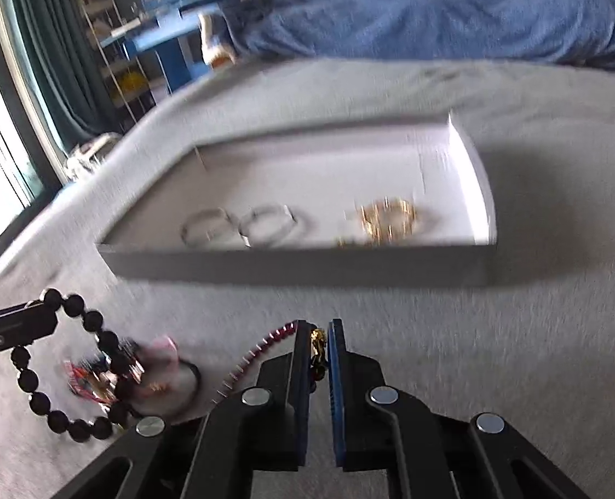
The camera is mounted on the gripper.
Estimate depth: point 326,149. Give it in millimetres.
342 mm
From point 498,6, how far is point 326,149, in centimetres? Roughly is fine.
81 cm
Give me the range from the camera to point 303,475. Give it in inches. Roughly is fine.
5 in
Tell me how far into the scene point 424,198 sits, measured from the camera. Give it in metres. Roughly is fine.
0.25 m
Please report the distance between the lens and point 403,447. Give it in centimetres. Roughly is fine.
6 cm
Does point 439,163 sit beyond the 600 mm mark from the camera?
nope
